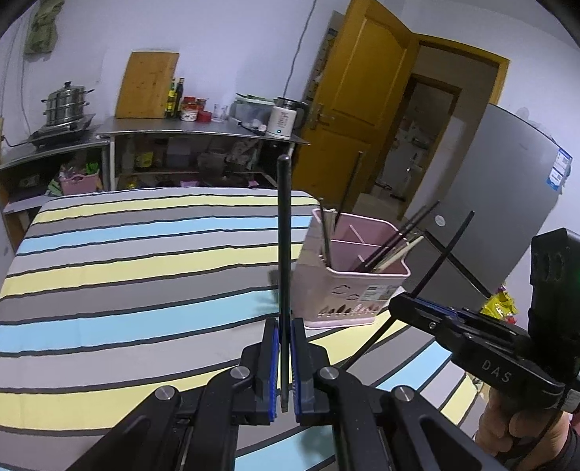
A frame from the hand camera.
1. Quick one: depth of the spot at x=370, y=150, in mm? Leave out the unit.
1906
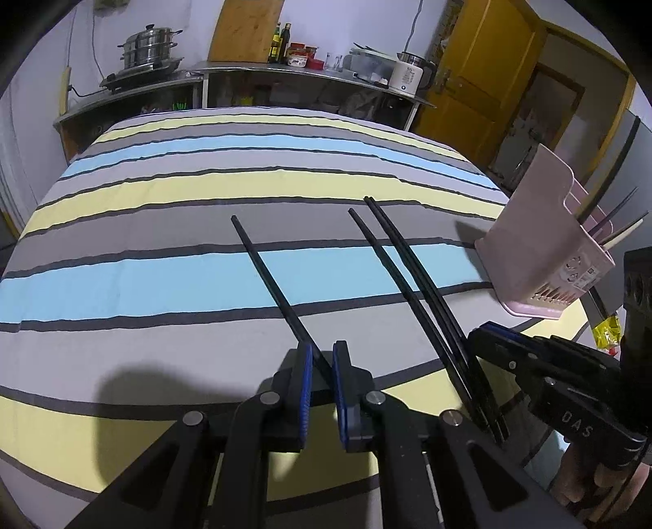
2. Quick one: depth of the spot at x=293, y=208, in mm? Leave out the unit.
197
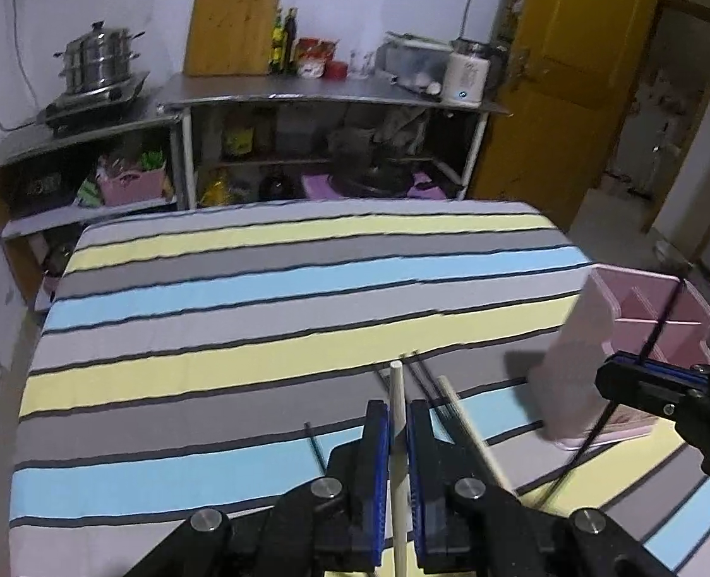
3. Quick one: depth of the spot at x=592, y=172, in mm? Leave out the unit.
1780
